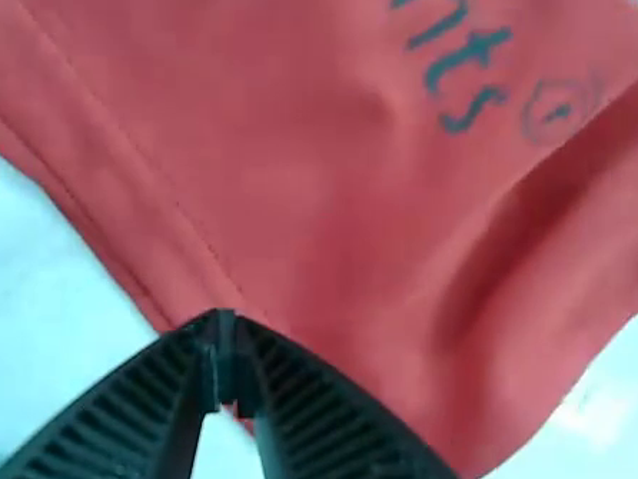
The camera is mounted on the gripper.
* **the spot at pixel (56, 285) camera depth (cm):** 15.6
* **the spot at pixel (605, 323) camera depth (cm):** 17.3
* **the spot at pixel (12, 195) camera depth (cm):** 14.6
